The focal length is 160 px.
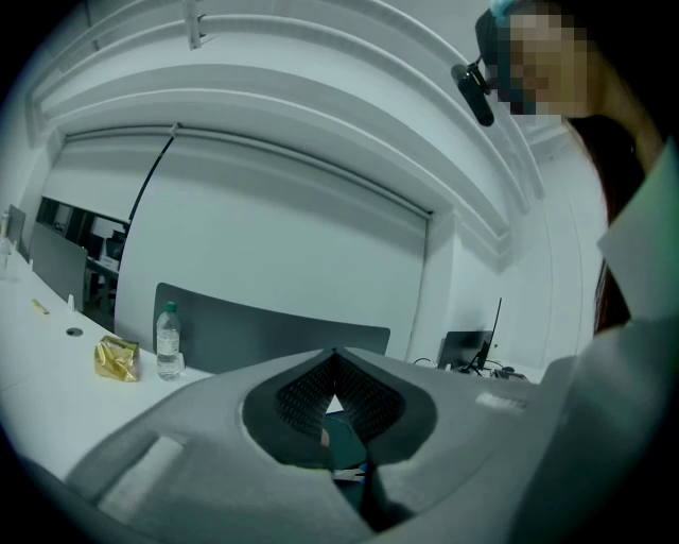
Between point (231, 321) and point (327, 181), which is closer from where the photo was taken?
point (231, 321)

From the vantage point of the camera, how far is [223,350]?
40.0 centimetres

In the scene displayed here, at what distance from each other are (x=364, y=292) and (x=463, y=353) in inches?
30.87

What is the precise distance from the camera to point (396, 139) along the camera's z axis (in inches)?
30.46

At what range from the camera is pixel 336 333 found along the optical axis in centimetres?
52.0

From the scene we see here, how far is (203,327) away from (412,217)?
4.096 ft

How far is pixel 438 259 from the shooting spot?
3.110ft

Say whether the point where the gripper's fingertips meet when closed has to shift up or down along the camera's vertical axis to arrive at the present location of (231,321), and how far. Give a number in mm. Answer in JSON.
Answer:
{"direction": "down", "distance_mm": 99}

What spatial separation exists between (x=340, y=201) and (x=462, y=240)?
2.969ft

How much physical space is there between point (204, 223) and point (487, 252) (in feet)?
6.796

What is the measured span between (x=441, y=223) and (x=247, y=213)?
1.192 m

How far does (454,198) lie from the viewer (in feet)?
3.018

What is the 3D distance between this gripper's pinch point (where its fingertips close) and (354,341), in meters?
0.479

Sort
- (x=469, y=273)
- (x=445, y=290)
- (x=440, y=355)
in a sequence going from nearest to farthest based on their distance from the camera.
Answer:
(x=440, y=355) → (x=445, y=290) → (x=469, y=273)

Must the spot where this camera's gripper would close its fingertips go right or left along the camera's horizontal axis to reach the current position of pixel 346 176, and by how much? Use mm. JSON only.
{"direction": "right", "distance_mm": 36}

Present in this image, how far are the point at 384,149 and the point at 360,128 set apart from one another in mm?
191

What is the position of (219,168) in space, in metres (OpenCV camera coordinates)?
(-0.620, -0.529, 0.631)

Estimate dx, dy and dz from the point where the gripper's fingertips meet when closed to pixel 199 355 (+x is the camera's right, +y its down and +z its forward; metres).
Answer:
(-0.442, 0.213, 0.262)

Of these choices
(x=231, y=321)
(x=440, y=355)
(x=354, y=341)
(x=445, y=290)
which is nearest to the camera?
(x=231, y=321)

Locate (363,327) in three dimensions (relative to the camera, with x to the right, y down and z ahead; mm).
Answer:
(88, 207, 554)

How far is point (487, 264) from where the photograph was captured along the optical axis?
3.753ft

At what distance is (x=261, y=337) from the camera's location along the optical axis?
44.1 centimetres

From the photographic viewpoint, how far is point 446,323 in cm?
81.0

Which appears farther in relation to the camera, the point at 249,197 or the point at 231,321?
the point at 249,197

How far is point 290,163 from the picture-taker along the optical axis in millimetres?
761

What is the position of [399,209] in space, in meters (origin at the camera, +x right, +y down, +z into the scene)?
(0.404, -0.404, 0.992)

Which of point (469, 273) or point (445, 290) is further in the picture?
point (469, 273)
